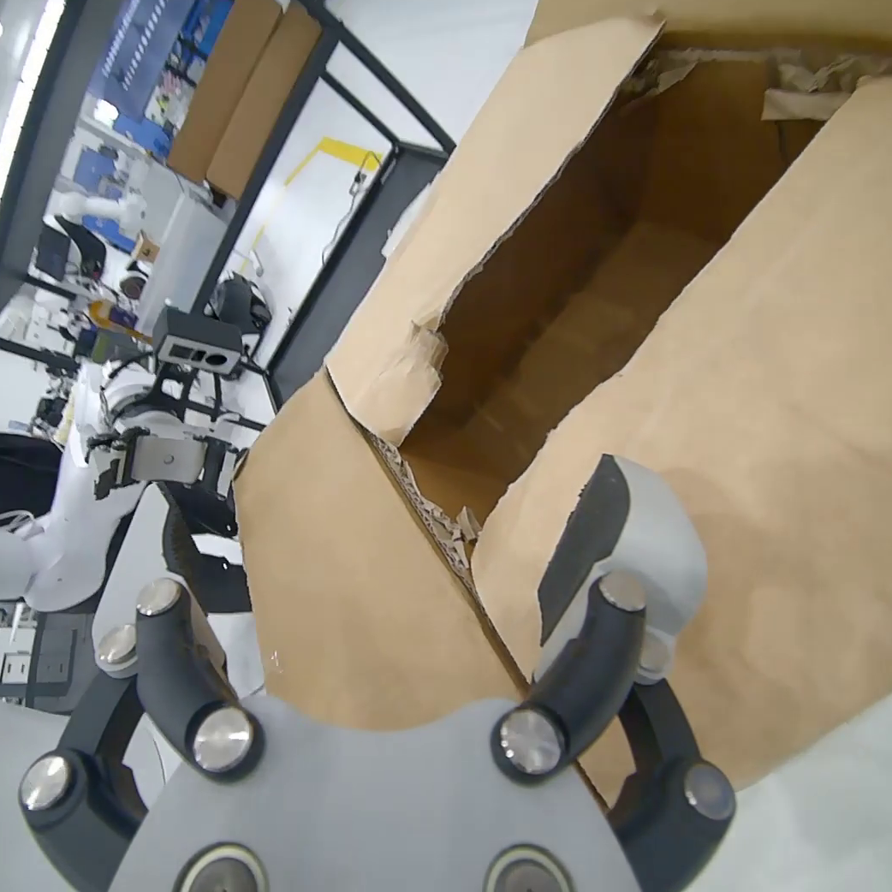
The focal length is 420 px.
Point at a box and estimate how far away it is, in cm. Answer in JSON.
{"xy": [252, 17], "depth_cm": 61.2}
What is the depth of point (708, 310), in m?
0.13
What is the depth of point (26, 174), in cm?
62.0
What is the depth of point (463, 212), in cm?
23.0
